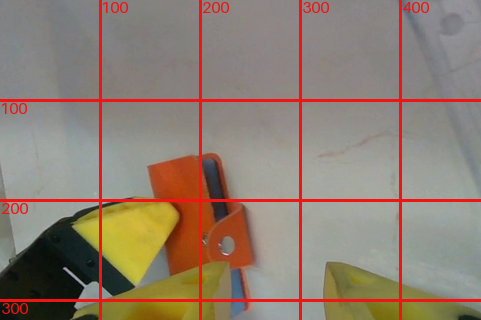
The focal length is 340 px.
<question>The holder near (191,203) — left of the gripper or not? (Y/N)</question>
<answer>Y.</answer>
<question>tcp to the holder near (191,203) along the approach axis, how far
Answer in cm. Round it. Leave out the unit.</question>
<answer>10</answer>
